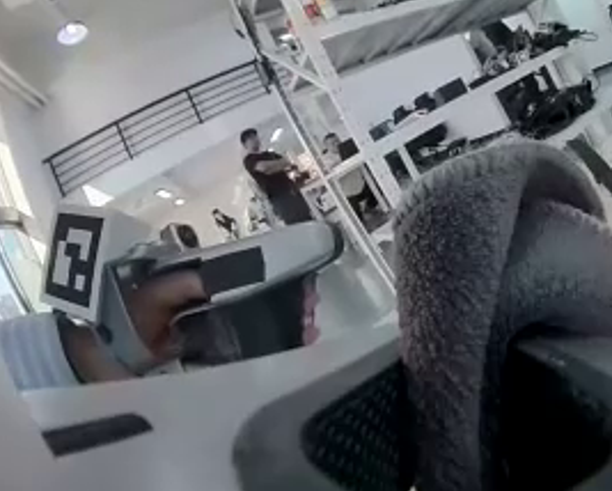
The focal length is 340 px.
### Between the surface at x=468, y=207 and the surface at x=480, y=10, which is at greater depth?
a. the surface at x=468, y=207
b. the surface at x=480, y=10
b

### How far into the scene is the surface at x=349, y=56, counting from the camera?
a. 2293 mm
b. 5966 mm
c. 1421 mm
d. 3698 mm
c

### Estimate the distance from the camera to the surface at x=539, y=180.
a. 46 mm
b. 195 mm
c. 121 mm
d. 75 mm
d

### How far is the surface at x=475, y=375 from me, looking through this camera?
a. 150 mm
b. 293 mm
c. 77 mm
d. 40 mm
c

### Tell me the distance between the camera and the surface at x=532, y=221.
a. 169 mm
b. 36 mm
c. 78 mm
c

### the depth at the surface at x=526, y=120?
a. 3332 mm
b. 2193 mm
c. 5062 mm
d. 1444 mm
d

